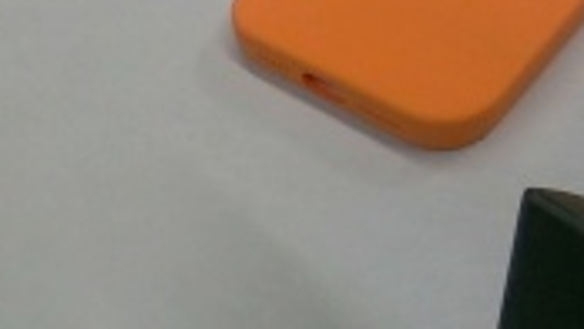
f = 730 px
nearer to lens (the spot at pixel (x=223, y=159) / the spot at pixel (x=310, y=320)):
The spot at pixel (x=310, y=320)
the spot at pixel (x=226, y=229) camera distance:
6.6 in
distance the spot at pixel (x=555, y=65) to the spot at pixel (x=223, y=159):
3.2 in
